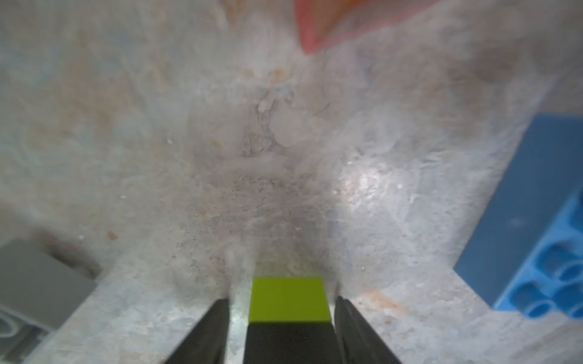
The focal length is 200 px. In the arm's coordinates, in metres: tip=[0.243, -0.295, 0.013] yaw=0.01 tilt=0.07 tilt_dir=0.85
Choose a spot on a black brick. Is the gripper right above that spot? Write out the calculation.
Black brick: at (290, 343)
Spot straight below the gripper: (283, 306)
Offset right in the image ≈ 0.001 m
Offset up in the image ≈ 0.016 m, ignoring height (the point only appears below the landing spot because of the viewpoint)
Image right, in the arm's axes = (cos(yaw), sin(yaw)) = (cos(0.01), sin(0.01)) = (1.000, 0.010)
Image up, in the arm's axes = (-sin(yaw), cos(yaw)) = (-0.010, 1.000)
Move = offset right × image right + offset up × image up = 0.001 × (1.000, 0.010) + 0.016 × (-0.010, 1.000) = (0.001, 0.016) m
Goal = tip + move = (0.243, -0.295) + (0.001, 0.016) = (0.244, -0.279) m
Length of the move = √(0.001² + 0.016²) = 0.016 m
Lined up (within 0.02 m)? 0.016 < 0.02, so yes
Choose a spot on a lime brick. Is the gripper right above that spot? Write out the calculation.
Lime brick: at (288, 299)
Spot straight below the gripper: (283, 306)
Offset right in the image ≈ 0.001 m
Offset up in the image ≈ 0.017 m
Image right, in the arm's axes = (cos(yaw), sin(yaw)) = (cos(0.01), sin(0.01)) = (1.000, 0.010)
Image up, in the arm's axes = (-sin(yaw), cos(yaw)) = (-0.010, 1.000)
Move = offset right × image right + offset up × image up = 0.001 × (1.000, 0.010) + 0.017 × (-0.010, 1.000) = (0.001, 0.017) m
Goal = tip + move = (0.243, -0.295) + (0.001, 0.017) = (0.244, -0.278) m
Length of the move = √(0.001² + 0.017²) = 0.017 m
Lined up (within 0.02 m)? 0.017 < 0.02, so yes
